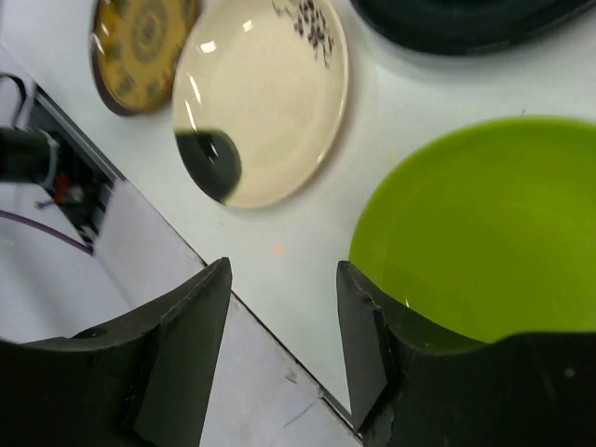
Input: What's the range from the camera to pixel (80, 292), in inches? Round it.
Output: I'd say 17 inches.
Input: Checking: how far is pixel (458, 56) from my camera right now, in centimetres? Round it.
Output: Approximately 17 centimetres.
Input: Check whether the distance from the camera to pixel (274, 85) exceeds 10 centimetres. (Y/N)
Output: Y
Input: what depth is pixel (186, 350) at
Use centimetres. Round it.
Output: 9 centimetres.
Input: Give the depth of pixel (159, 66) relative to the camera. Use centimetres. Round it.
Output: About 31 centimetres.
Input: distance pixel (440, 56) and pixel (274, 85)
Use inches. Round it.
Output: Approximately 4 inches.
